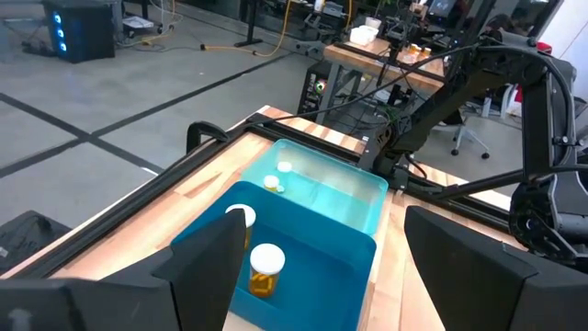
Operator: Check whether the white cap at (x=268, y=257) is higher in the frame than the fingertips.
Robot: No.
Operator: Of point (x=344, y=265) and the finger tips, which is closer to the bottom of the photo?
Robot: Point (x=344, y=265).
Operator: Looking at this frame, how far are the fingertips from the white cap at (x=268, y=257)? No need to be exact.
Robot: 311 millimeters.
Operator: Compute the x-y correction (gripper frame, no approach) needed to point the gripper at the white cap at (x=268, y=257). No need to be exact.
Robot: 49 millimeters to the left, then 194 millimeters down.
